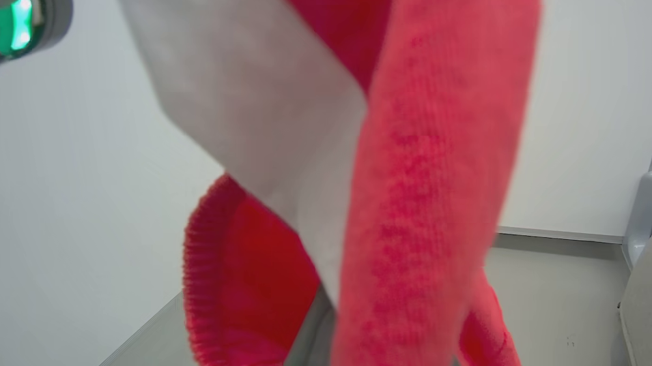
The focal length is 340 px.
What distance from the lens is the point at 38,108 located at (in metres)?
0.558

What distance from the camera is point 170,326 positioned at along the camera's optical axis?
0.820 metres

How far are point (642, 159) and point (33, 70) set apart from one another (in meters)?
1.059

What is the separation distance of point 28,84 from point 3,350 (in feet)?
1.354

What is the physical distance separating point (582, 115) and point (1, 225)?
3.253 ft

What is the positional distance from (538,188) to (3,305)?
0.986m

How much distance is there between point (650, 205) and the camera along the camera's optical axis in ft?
1.911

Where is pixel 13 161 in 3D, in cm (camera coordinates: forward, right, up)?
(53.4, -46.9, 3.3)

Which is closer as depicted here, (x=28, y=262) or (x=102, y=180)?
(x=28, y=262)

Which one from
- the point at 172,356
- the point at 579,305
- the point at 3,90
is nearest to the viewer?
the point at 3,90

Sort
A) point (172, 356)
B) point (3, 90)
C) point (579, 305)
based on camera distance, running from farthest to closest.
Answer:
1. point (172, 356)
2. point (579, 305)
3. point (3, 90)

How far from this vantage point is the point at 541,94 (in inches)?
24.07

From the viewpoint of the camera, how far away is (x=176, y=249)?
2.572 feet

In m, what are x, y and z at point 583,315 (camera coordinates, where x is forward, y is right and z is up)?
(0.584, 0.501, -0.259)

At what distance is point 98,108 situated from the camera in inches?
24.98

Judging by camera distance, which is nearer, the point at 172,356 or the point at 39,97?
the point at 39,97

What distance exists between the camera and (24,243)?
0.548 m

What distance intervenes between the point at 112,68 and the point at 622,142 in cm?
96.0

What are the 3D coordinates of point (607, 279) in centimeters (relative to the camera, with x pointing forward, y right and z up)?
(64.2, 60.4, -20.7)

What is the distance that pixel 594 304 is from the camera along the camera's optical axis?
1.966 ft

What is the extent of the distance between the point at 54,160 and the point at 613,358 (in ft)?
3.260

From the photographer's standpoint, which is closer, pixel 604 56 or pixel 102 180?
pixel 604 56

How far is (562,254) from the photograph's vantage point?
29.28 inches
